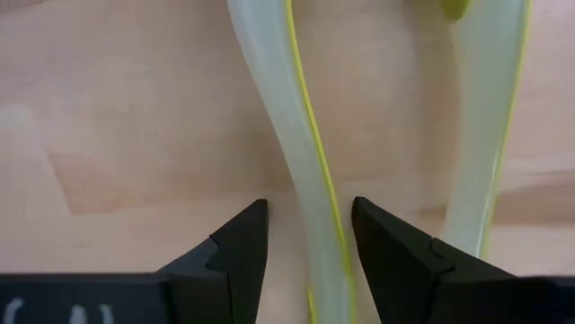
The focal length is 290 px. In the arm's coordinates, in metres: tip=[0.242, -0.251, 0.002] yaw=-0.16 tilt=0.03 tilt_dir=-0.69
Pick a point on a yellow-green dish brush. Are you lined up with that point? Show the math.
Yellow-green dish brush: at (301, 153)
Where the gripper would land: (316, 214)
Gap right in the image ≈ -0.006 m
Gap up in the image ≈ 0.023 m
Image right, in the arm's axes = (cos(yaw), sin(yaw)) = (cos(-0.16), sin(-0.16)) = (0.987, -0.159)
Image up, in the arm's axes = (-sin(yaw), cos(yaw)) = (0.159, 0.987)
Move = gap right * image right + gap up * image up = -0.006 * (0.987, -0.159) + 0.023 * (0.159, 0.987) = (-0.002, 0.024) m
Goal = tip + move = (0.242, -0.251) + (-0.002, 0.024) = (0.240, -0.227) m
Distance to move = sqrt((-0.002)^2 + 0.024^2) = 0.024 m
Lined up (within 0.02 m)? 0.024 >= 0.02, so no
